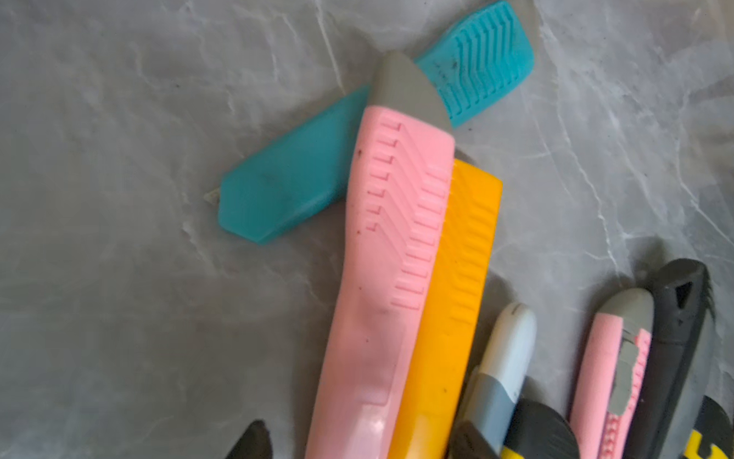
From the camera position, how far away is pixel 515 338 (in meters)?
0.140

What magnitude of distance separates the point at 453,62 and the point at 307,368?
0.118 m

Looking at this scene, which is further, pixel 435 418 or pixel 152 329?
pixel 435 418

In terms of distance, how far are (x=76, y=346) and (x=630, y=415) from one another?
0.732ft

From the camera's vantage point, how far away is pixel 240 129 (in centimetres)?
12.1

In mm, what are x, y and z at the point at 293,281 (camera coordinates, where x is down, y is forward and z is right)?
(17, 125, -25)

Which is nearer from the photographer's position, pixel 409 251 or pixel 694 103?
pixel 409 251

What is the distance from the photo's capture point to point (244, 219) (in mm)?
111

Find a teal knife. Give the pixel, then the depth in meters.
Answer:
(291, 182), 0.116 meters

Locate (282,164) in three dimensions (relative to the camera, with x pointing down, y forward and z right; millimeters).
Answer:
(-19, 116, -27)

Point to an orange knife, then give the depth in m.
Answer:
[450,280], 0.134 m

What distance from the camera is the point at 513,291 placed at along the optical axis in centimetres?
16.5

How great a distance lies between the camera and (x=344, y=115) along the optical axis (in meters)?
0.124

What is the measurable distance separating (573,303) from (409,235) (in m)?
0.112

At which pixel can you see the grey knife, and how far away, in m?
(503,366), 0.137 m

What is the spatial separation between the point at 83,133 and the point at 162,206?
27mm

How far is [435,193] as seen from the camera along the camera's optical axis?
12.2 cm

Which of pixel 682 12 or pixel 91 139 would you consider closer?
pixel 91 139

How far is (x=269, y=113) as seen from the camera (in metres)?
0.125

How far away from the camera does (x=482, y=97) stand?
0.494 feet
